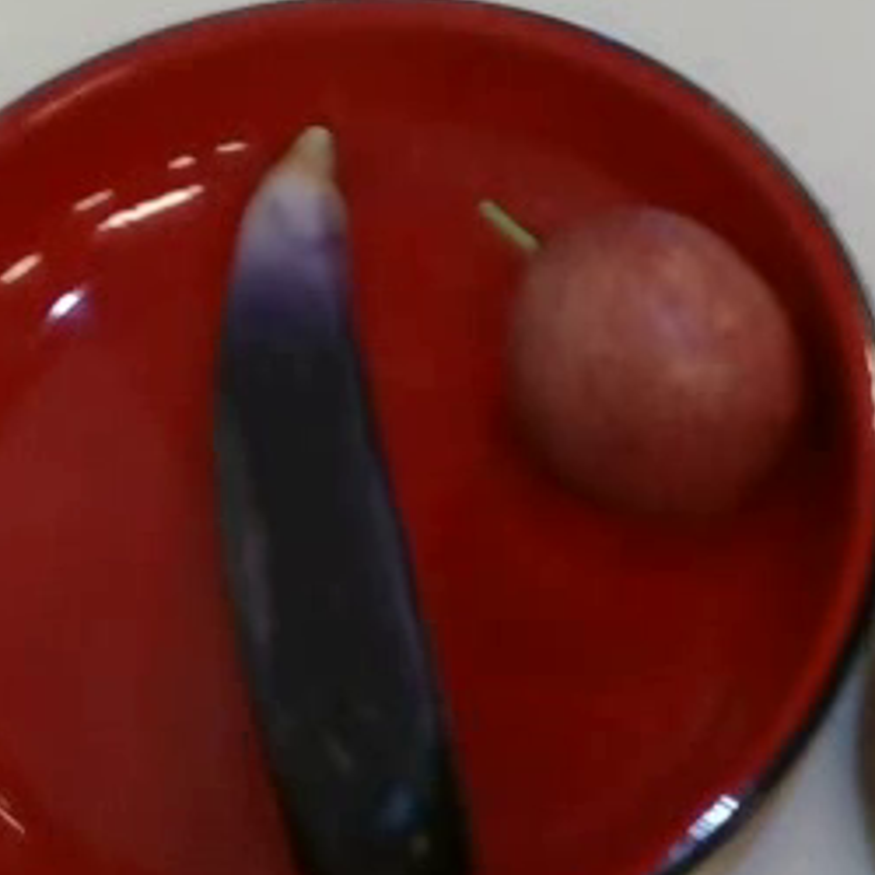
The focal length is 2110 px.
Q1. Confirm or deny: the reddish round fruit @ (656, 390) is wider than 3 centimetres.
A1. Yes

